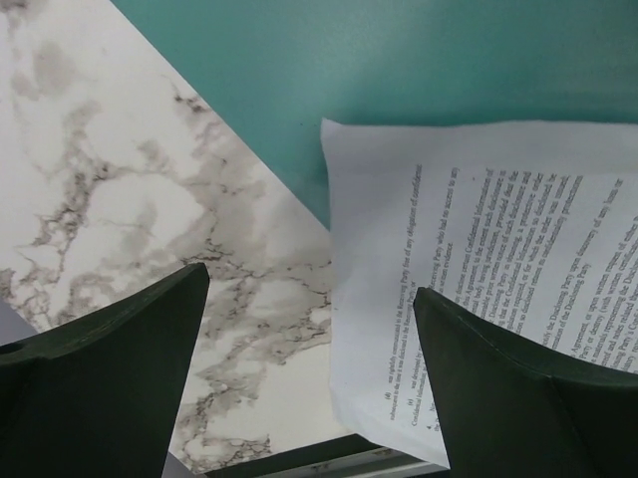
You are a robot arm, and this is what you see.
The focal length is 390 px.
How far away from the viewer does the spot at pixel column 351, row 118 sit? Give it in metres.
Estimated at 0.16 metres.
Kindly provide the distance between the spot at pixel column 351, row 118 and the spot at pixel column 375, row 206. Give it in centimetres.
Somewhere around 4 centimetres.
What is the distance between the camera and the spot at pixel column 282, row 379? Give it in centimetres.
Looks like 26 centimetres.
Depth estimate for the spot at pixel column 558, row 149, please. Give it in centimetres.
About 15 centimetres from the camera.
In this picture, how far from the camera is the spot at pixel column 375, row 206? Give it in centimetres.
I'd estimate 18 centimetres.
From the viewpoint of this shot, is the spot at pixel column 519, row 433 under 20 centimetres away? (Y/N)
Y.
